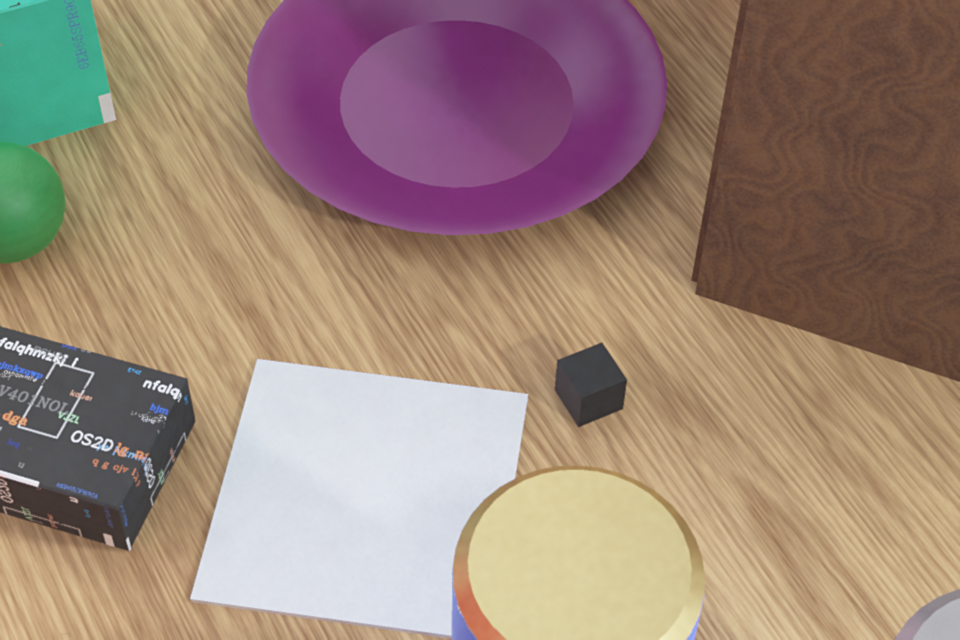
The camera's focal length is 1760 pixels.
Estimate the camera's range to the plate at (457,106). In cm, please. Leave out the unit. 72.0
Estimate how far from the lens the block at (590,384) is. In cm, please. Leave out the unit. 61.8
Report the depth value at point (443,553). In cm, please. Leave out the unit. 59.4
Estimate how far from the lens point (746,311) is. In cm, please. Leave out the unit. 66.2
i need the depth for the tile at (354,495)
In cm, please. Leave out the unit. 60.7
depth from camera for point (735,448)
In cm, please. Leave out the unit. 62.5
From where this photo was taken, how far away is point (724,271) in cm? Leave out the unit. 65.0
